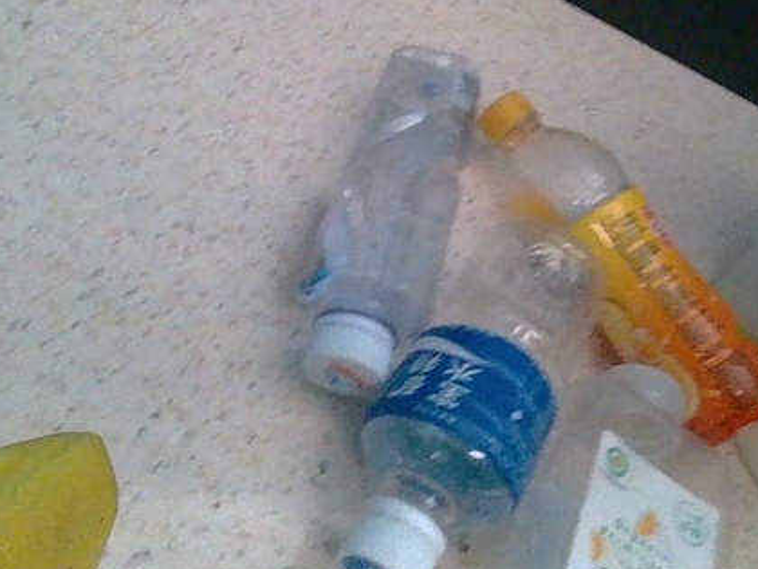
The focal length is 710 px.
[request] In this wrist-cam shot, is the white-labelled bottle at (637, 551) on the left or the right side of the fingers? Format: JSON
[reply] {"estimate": "right"}
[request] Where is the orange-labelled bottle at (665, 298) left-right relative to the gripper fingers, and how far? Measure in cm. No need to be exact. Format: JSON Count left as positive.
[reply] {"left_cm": -10}
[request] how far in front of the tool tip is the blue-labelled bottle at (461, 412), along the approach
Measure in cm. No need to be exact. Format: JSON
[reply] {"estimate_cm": 11}
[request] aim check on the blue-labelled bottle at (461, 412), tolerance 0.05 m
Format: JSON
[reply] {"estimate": false}
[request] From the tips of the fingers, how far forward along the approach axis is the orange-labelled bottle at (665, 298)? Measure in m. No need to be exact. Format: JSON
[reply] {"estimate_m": 0.21}
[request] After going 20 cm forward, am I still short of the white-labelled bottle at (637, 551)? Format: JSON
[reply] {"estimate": false}
